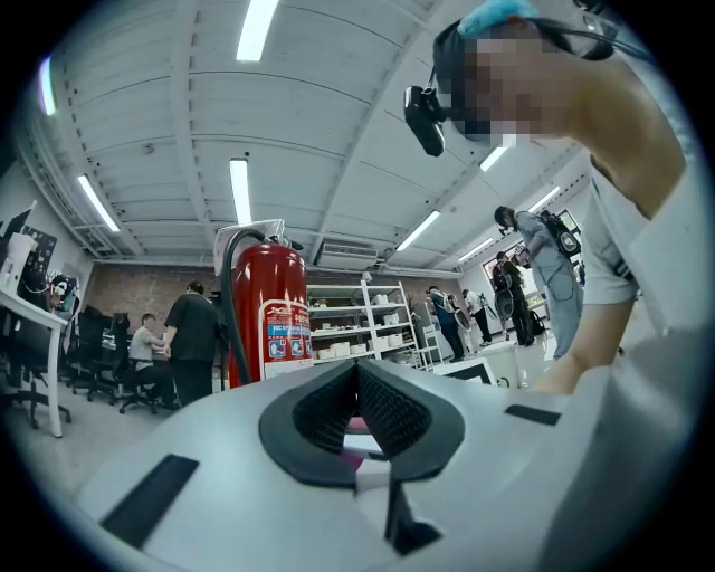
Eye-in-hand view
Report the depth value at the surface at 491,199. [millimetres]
Its depth is about 3004mm.
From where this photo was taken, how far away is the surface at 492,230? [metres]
Maybe 3.928m.
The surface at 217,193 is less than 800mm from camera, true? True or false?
false
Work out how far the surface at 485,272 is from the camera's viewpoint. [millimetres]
5083mm, roughly.
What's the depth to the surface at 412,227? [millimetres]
Looks like 3669mm.
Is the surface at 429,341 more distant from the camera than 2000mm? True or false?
true
